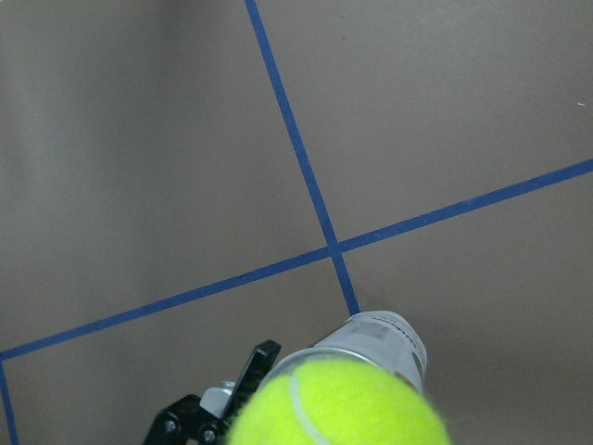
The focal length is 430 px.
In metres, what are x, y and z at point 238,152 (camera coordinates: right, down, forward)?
(-0.058, -0.068, 0.424)

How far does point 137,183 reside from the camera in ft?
1.468

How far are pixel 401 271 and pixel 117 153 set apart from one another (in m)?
0.317

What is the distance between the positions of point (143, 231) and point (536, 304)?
1.226 feet

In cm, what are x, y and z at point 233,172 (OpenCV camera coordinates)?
(-6.3, -4.8, 42.4)

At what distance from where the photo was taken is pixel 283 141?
1.357 ft

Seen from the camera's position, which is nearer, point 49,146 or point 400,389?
point 400,389

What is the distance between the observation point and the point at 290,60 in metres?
0.417

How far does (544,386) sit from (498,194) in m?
0.163

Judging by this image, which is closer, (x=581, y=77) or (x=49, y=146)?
(x=581, y=77)

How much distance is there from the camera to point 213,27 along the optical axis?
0.438 metres

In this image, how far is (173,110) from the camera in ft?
1.452

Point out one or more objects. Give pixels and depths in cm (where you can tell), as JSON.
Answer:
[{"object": "ball", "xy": [337, 407], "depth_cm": 12.5}, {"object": "can", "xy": [384, 341]}]

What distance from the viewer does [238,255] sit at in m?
0.418

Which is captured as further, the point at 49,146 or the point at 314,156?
the point at 49,146

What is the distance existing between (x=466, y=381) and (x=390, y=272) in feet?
0.365

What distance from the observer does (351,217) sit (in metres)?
0.395

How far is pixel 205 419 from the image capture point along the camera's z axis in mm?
180
